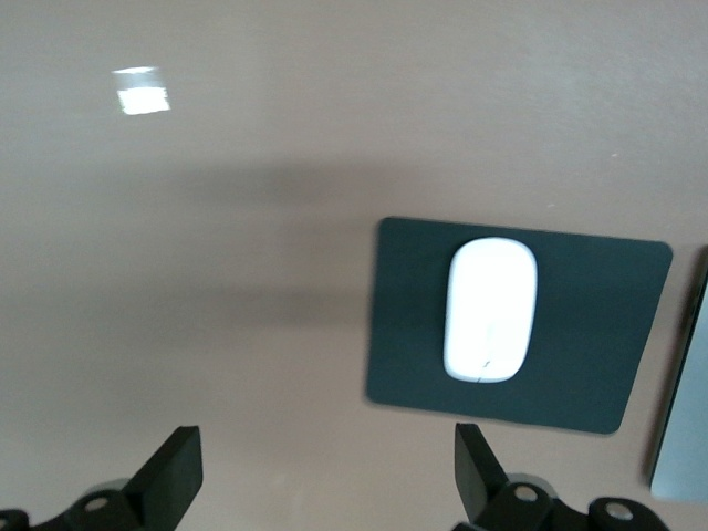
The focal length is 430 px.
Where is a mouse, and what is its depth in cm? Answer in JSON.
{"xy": [492, 281], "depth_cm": 29.4}
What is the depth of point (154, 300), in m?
0.361
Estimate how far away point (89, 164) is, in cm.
33.1
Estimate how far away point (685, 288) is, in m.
0.303
